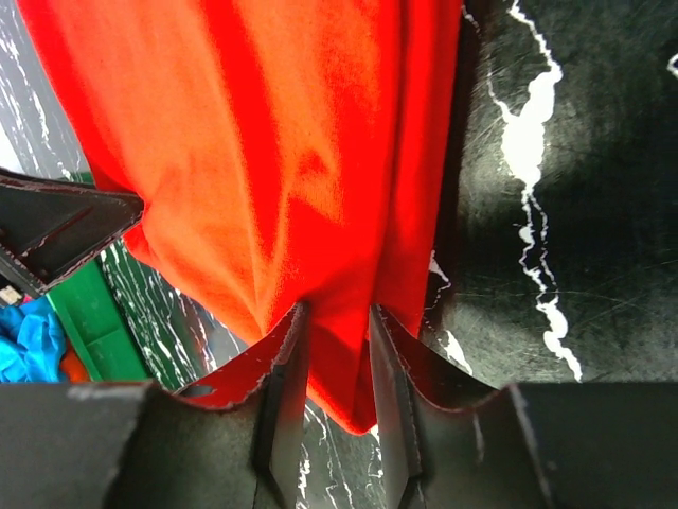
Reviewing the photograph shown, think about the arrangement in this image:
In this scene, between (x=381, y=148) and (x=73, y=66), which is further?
(x=73, y=66)

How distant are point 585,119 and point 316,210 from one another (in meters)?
0.078

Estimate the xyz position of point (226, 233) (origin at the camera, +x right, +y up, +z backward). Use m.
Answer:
(-0.052, 0.011, -0.183)

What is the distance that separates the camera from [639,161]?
0.091m

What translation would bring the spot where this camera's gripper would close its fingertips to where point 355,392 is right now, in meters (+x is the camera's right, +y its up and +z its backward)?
(0.006, -0.032, -0.012)

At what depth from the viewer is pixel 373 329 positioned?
0.423ft

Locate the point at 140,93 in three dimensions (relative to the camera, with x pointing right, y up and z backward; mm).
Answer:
(-93, 76, -189)

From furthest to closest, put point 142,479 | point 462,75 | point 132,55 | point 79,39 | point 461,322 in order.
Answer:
point 79,39, point 132,55, point 461,322, point 462,75, point 142,479

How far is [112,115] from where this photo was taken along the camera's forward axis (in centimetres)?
21.3

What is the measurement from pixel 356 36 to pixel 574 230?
7.5 cm

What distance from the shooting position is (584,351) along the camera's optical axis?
117 mm

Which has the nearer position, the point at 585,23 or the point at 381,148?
the point at 585,23

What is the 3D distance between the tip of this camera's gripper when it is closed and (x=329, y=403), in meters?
0.038

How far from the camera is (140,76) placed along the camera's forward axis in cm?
18.4

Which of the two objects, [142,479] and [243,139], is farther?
[243,139]

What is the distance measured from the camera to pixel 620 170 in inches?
3.69

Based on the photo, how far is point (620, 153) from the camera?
92mm

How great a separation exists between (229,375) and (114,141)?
19.4cm

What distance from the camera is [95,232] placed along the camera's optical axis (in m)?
0.249

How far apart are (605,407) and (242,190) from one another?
13.9cm

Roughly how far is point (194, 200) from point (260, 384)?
5.17 inches

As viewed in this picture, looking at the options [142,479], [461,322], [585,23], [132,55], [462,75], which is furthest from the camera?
[132,55]

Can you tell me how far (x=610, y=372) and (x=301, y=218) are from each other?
10.2 centimetres

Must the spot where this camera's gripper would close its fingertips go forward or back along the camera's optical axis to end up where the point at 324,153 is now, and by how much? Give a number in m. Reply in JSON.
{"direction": "back", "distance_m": 0.023}

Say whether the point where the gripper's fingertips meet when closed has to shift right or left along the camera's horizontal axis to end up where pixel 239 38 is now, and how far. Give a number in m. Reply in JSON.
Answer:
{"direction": "left", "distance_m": 0.032}

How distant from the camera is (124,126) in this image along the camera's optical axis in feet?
0.690

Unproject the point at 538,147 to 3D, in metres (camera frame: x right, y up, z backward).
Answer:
(0.049, 0.028, -0.104)
